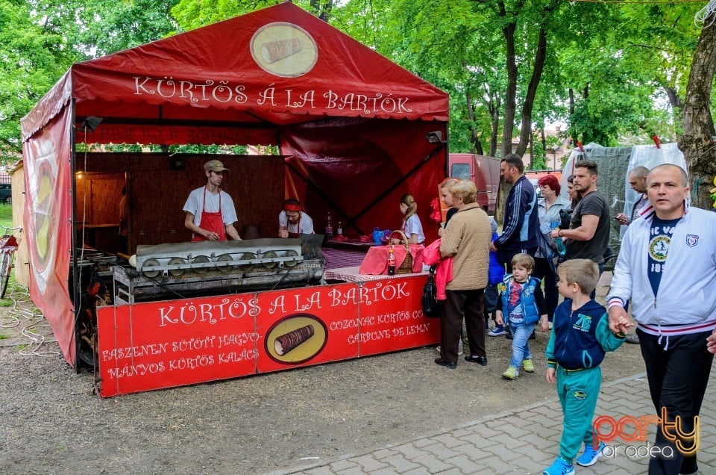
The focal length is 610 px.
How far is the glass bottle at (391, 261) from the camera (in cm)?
647.3
